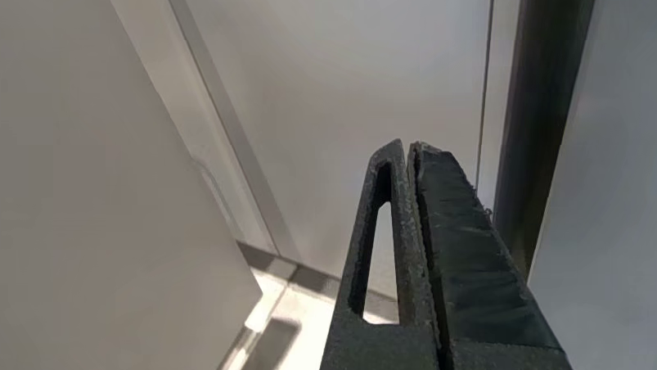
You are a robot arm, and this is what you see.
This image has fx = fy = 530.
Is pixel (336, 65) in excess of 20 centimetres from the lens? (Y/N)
Y.
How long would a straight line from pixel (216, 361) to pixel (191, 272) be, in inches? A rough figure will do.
7
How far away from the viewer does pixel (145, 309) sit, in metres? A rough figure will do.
0.60
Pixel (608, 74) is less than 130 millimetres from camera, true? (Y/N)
N.
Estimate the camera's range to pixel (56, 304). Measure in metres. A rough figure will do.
0.49
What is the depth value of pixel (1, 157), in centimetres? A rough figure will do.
40
